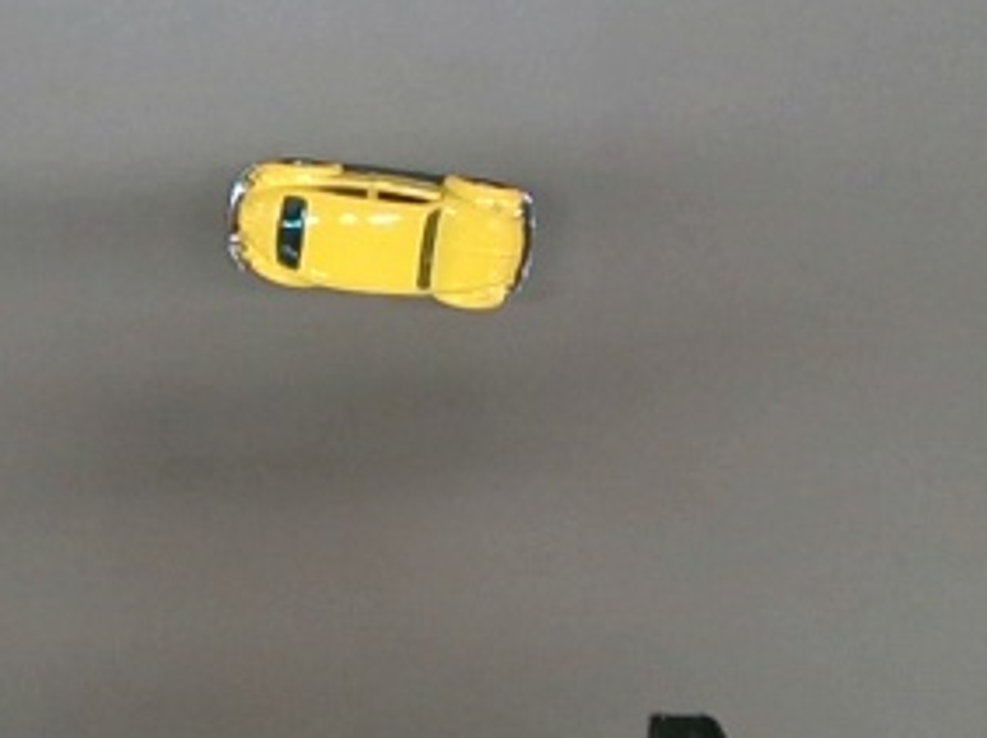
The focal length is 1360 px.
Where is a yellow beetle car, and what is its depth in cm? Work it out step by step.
Location: (313, 225)
Endpoints: (228, 211), (530, 251)
Span in the image = sqrt((530 - 228)**2 + (251 - 211)**2) = 305 px
Real span ~ 11.3 cm
Depth = focal length * real span / span in the image = 1360 * 11.3 / 305 = 50.4 cm
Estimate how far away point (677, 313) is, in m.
0.53
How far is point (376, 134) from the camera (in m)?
0.51
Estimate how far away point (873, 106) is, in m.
0.51
